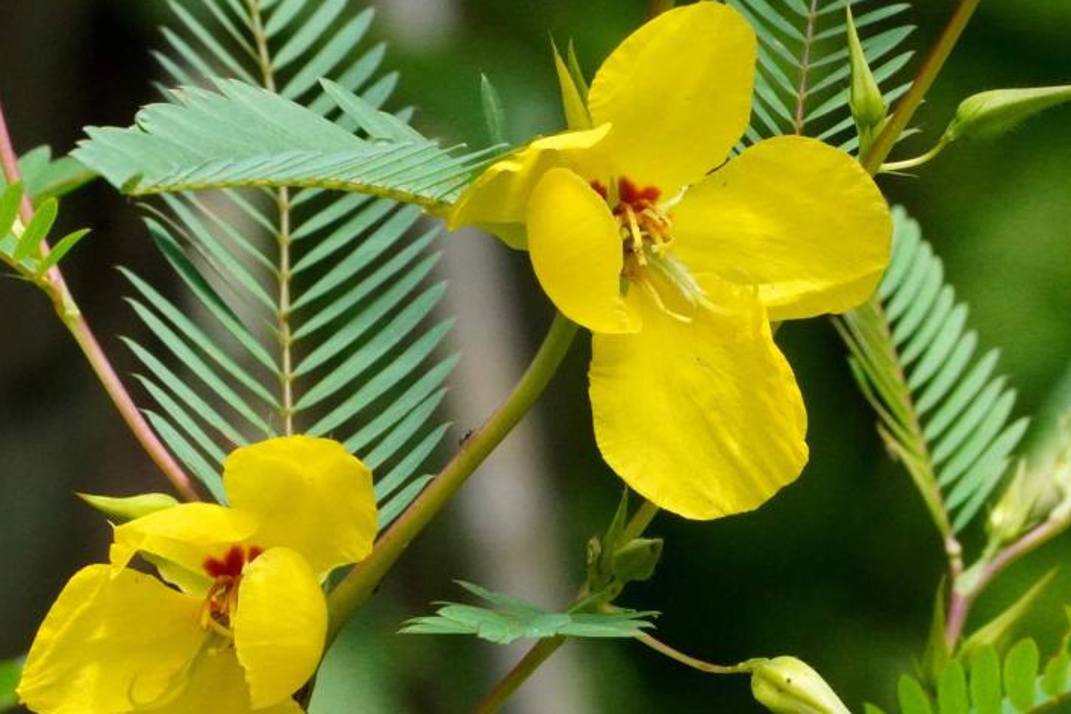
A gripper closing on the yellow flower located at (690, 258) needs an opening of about 3 centimeters.
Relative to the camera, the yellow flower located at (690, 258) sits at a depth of 19 centimeters.
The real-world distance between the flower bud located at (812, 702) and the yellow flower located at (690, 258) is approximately 3 centimeters.
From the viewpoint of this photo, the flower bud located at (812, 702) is 19 centimeters away.
